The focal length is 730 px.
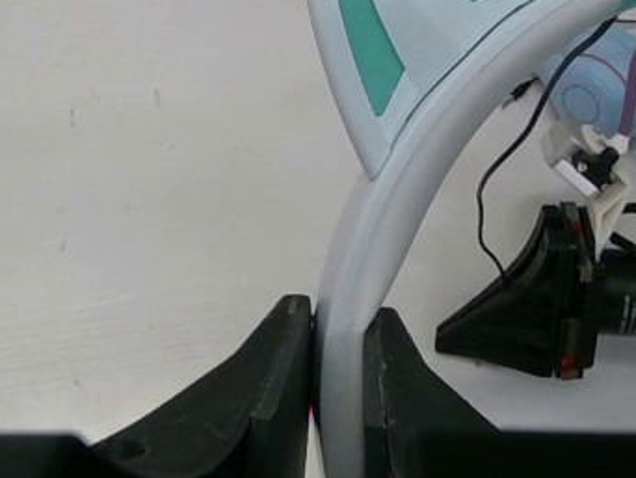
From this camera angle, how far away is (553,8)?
120 millimetres

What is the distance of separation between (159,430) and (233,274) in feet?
1.446

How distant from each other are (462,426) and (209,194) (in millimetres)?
474

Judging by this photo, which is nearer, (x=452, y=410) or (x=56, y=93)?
(x=452, y=410)

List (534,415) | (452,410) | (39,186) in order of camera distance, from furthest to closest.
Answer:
(39,186), (534,415), (452,410)

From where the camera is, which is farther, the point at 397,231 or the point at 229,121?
the point at 229,121

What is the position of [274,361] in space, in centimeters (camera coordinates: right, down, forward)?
(-0.6, 1.8, 11.0)

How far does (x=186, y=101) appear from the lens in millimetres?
569

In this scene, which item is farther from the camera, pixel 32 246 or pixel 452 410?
pixel 32 246

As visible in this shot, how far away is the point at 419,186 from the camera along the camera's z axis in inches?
4.88

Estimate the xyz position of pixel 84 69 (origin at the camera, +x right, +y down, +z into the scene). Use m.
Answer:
(-0.179, -0.131, 0.574)

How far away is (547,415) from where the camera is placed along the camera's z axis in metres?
0.497

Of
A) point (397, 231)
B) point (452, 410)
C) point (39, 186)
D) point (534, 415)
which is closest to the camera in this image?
point (452, 410)

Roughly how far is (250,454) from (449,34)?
0.077 m

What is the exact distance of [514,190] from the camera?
557mm

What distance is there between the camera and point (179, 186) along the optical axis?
21.41 inches

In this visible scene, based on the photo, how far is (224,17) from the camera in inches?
23.56

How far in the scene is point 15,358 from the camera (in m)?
0.494

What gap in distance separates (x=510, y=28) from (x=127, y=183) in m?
0.455

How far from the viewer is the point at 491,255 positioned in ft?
1.753

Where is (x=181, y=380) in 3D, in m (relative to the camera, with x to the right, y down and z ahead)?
(-0.090, 0.094, 0.494)

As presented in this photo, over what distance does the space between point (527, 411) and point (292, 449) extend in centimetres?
42.2

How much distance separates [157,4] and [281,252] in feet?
0.771
